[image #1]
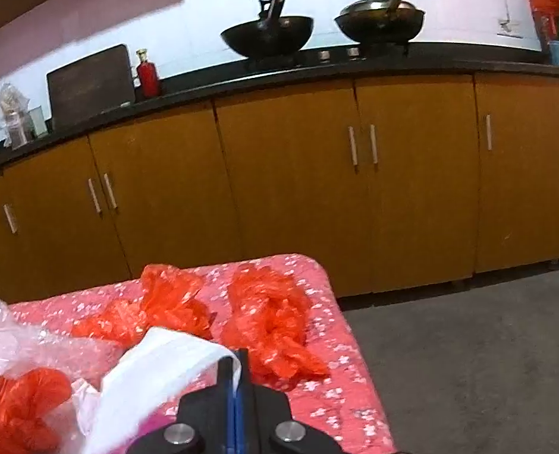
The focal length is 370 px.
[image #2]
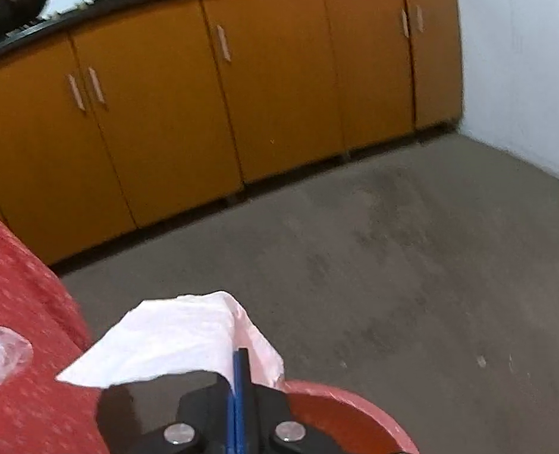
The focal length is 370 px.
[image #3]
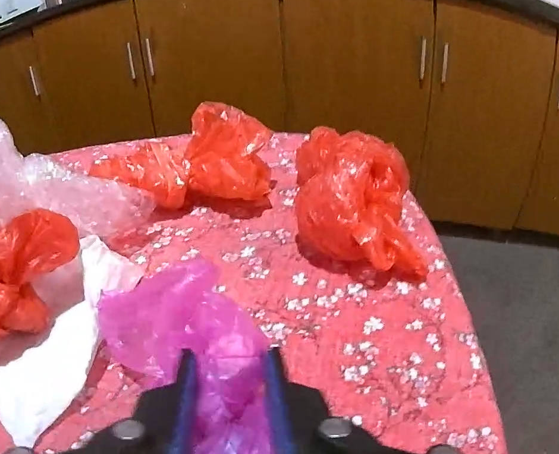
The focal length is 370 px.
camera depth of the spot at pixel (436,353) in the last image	176 mm
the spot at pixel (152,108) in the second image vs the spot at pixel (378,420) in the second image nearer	the spot at pixel (378,420) in the second image
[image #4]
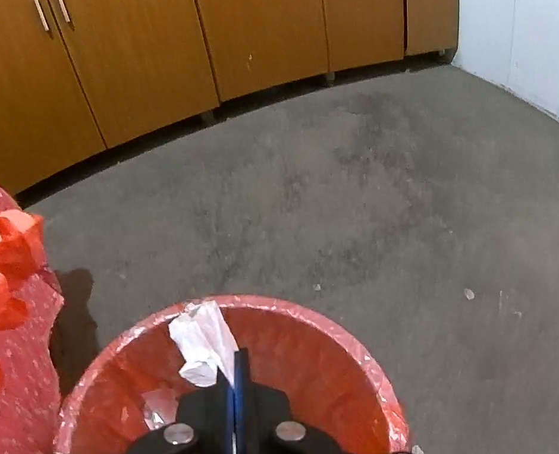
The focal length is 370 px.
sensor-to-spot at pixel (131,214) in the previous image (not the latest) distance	236 mm
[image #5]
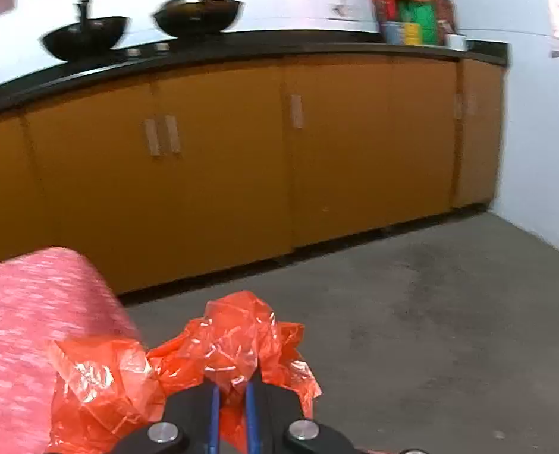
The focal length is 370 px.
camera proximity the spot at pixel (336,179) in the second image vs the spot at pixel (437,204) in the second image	the spot at pixel (437,204) in the second image
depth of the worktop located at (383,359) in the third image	173 mm
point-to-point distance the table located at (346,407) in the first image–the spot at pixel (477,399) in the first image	737 mm
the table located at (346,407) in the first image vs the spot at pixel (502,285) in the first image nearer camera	the table located at (346,407) in the first image
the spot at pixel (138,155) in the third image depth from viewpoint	265 mm
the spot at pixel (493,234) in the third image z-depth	1112 mm
